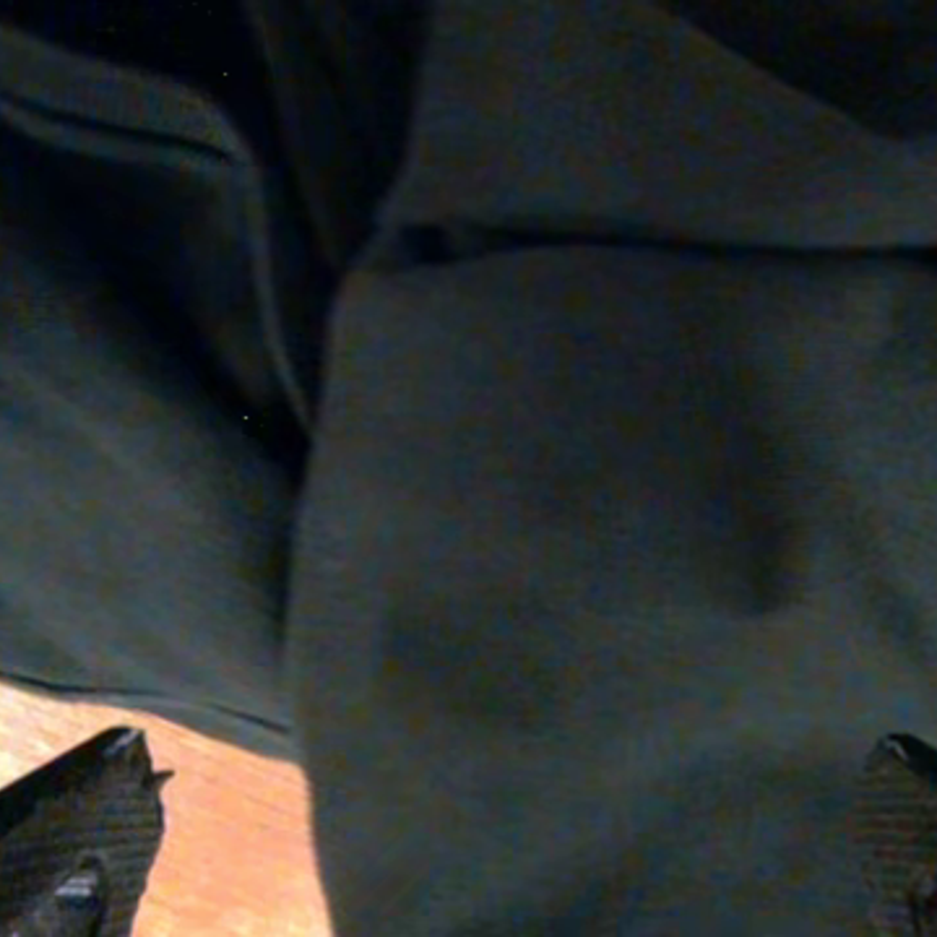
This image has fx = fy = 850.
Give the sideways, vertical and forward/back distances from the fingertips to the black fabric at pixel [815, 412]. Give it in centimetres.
5.4 to the right, 1.8 up and 6.7 forward
